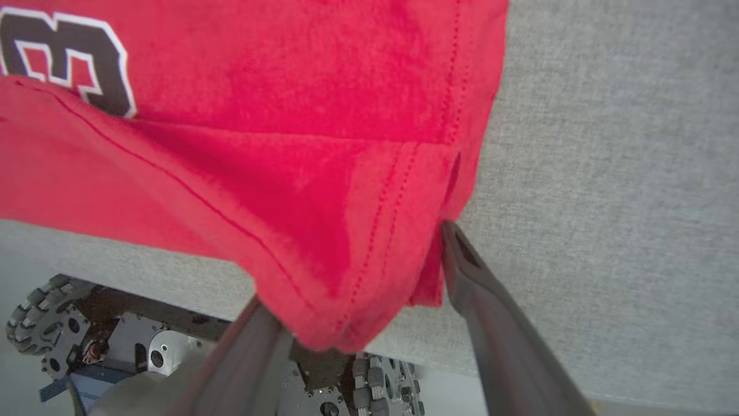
Please report the distance between the lens and the point at [278, 84]. Measure in millimeters. No need to be exact.
105 millimeters
Please report the distance between the lens and the point at [629, 263]. Measure in millimeters. No need to be exact.
100 millimeters
Please report the distance between the lens and the point at [493, 236]. Measure in millimeters. No need to be exact.
107 millimeters
